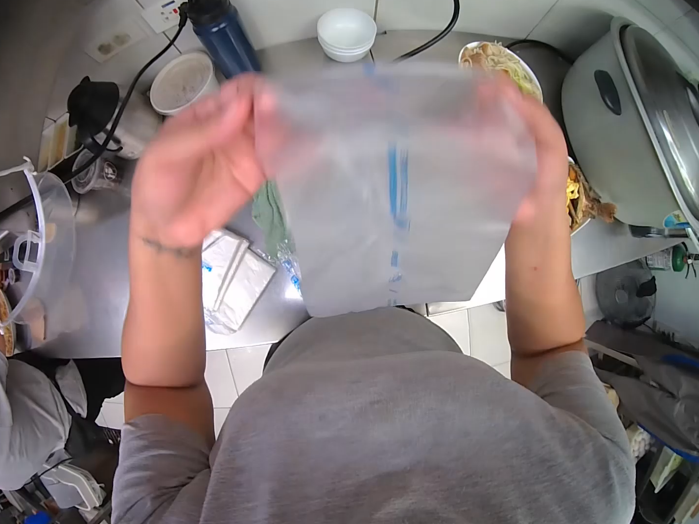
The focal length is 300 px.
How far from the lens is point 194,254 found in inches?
7.71

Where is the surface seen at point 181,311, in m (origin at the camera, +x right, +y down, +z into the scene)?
(-0.135, 0.039, 0.213)

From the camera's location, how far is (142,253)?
0.173m

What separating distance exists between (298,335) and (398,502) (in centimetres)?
25.2

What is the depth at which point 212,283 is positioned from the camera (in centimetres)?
48.5

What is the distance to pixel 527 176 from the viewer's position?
0.137m

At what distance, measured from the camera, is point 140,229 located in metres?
0.160

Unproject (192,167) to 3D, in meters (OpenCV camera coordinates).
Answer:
(-0.086, -0.053, 0.145)

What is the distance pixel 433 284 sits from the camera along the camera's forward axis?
25.6 centimetres

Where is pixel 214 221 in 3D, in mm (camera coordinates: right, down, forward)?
(-86, -26, 177)

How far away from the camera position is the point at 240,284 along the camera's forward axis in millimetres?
502

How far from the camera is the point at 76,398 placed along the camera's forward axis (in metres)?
0.560

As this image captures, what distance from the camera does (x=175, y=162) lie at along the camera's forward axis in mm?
131
